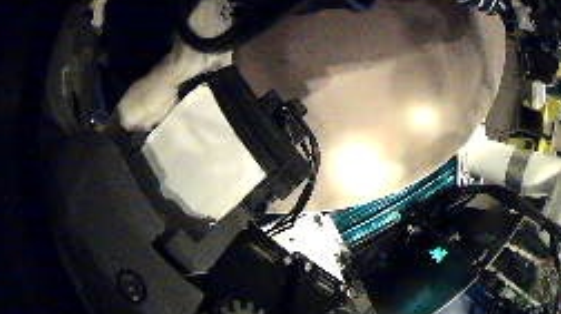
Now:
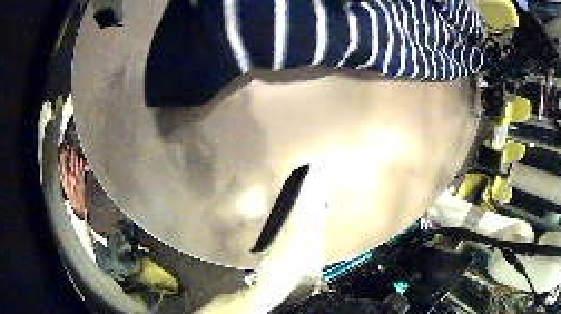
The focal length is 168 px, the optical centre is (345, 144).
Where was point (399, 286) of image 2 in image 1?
[437, 254]
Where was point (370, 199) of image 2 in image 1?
[372, 120]
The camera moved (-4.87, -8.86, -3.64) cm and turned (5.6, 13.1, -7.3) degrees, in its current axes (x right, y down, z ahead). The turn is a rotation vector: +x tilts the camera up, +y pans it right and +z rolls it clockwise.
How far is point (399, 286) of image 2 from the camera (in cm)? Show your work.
Same point in image 1: (437, 254)
Lens distortion: too large to triangulate
Estimated depth ~ 35.6 cm
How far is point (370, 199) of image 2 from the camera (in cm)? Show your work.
Same point in image 1: (372, 120)
Lens distortion: small
With the camera's turn undone = (372, 120) rotated by (-5.6, -13.1, 7.3) degrees = (335, 138)
Shift in y = 138 - 199 = -61 px
Pixels from centre = 138 - 144 = -6 px
Depth = (focal length * move down - pixels from centre * move ahead) / shift = (168 * (-8.86) - (-6) * (-3.64)) / (-61) = (-1488.48 - 21.84) / (-61) = -1510.32 / (-61) = 24.8 cm
